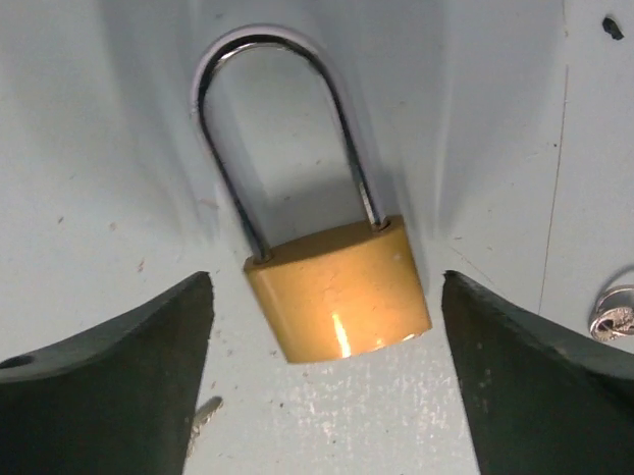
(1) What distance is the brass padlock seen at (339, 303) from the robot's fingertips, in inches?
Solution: 0.3 inches.
